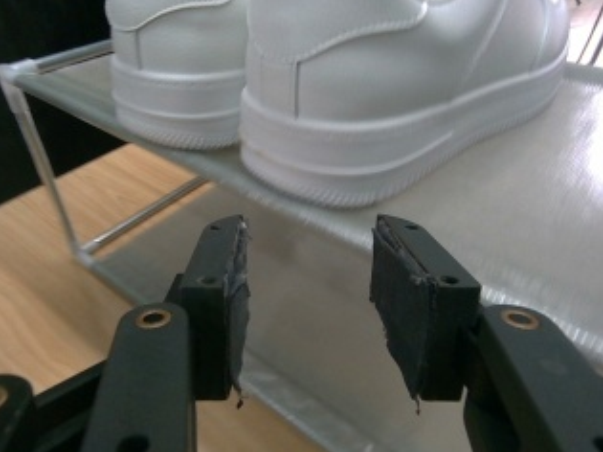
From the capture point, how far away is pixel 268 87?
170mm

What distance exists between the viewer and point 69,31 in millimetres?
1126

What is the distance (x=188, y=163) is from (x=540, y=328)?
0.578 ft

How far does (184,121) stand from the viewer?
20.3 centimetres

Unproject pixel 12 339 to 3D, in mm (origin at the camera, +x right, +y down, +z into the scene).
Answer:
(-253, 100, 347)

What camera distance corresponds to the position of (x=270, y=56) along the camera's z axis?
0.163 meters

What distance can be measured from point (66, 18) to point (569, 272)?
1.344m

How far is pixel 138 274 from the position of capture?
403mm

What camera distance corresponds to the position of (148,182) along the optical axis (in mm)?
527

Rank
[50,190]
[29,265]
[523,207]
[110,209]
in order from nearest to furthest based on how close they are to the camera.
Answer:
1. [523,207]
2. [50,190]
3. [29,265]
4. [110,209]

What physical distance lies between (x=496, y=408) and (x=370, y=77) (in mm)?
122

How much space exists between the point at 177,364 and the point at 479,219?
0.162 metres

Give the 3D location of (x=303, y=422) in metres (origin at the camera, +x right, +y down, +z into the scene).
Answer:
(0.001, 0.141, 0.298)

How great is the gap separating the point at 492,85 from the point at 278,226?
282 millimetres

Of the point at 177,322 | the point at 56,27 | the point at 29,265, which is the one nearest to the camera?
the point at 177,322

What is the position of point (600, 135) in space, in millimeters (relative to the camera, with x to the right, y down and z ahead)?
(168, -51, 245)

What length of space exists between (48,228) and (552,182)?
18.92 inches

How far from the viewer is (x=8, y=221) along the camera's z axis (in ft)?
1.530

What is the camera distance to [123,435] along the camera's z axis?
4.6 centimetres

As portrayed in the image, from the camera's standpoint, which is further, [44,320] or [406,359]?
[44,320]

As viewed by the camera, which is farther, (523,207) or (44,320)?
(44,320)

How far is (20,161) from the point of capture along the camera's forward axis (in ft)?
3.746
